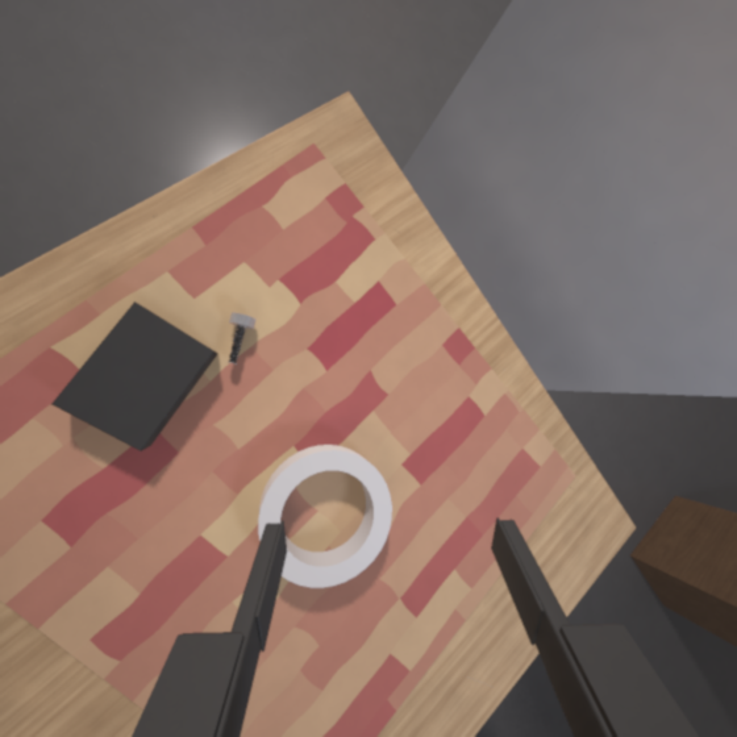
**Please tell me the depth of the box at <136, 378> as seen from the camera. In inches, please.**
It's about 9.4 inches away.

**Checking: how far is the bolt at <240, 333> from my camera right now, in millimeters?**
271 millimeters.

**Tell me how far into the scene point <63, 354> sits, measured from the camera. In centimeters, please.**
About 24.8 centimeters from the camera.

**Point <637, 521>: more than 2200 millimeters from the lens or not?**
no

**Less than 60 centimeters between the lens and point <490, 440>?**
yes

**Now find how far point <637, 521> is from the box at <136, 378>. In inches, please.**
Around 77.9 inches, point to point.

